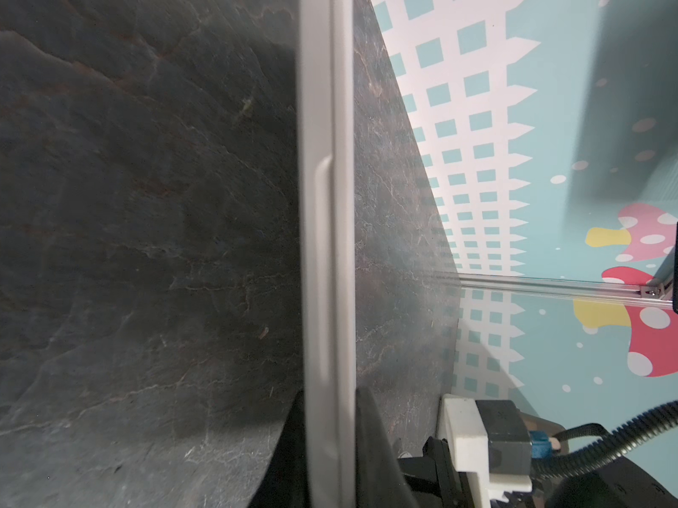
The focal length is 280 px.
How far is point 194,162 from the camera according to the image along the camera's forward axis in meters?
0.140

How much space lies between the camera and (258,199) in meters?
0.176

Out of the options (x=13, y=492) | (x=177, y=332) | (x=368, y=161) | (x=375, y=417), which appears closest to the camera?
(x=375, y=417)

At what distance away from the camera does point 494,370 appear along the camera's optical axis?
0.773 m

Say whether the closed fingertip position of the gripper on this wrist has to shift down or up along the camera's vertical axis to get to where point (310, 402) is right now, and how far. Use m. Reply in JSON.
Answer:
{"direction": "up", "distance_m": 0.020}

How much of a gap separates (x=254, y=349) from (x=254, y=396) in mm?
27

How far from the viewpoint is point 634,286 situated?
2.313 ft

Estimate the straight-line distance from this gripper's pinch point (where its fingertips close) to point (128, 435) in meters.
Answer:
0.092

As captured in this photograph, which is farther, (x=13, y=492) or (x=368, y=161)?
(x=368, y=161)

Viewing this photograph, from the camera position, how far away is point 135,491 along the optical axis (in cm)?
12.2

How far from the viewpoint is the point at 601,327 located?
715 millimetres

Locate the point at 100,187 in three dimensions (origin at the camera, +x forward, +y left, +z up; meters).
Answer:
(0.108, 0.093, 0.024)

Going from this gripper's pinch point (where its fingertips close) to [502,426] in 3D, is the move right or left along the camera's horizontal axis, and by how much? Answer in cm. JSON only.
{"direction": "right", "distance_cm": 10.7}

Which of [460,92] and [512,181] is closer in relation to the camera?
[460,92]

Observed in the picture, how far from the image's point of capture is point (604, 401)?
654 mm

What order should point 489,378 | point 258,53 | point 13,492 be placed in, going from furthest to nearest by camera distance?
point 489,378, point 258,53, point 13,492

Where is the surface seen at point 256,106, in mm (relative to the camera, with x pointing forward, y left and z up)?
(172, 51, 86)

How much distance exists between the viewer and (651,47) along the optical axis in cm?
31.6

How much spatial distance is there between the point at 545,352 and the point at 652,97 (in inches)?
22.92

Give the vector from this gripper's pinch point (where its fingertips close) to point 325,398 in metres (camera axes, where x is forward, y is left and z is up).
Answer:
(-0.040, 0.000, 0.021)

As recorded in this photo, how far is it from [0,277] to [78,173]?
0.130 ft

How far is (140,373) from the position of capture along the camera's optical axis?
0.122 metres

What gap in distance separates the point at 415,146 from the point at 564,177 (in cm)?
27.1

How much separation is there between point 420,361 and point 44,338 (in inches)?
19.61

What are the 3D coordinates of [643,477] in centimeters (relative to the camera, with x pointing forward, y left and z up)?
(21.0, -21.4, -14.7)

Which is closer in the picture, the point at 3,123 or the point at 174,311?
the point at 3,123

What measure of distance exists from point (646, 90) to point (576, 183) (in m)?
0.163
